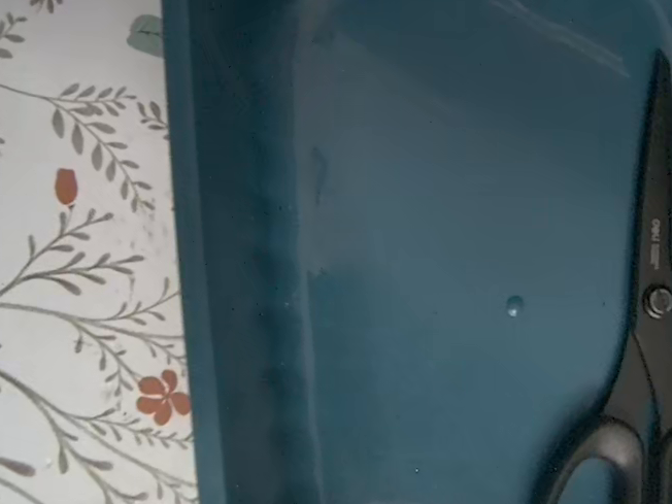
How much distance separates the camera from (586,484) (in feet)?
0.684

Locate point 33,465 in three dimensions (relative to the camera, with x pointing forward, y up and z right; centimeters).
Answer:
(21.6, -5.5, -8.1)

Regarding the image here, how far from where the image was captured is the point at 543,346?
21.0 centimetres

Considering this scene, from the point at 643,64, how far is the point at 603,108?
2.0 cm

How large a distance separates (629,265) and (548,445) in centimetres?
5.9

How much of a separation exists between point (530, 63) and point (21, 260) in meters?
0.161

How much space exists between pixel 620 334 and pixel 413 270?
69mm

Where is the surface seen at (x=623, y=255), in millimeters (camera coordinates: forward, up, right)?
(210, -1, 93)

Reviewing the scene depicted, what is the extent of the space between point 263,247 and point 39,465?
0.085m

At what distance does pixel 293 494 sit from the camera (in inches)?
7.98

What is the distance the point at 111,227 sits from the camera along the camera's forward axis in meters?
0.218

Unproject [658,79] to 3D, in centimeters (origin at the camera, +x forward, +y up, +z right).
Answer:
(20.9, 5.3, 10.6)

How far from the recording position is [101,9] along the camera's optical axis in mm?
221

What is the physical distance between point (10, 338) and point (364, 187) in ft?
0.351

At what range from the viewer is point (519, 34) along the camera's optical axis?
214 mm

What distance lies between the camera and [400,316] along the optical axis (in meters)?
0.212

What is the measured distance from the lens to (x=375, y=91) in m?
0.215

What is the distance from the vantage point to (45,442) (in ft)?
0.708
